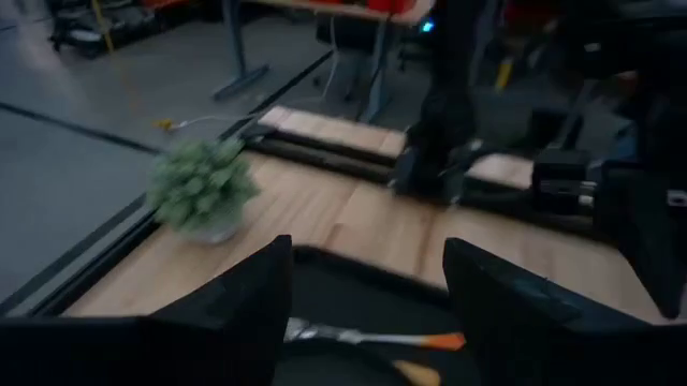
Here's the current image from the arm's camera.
1. I'm about to grab the plant. How wide is it?
About 131 mm
2. What is the distance between the camera and the plant?
About 432 mm
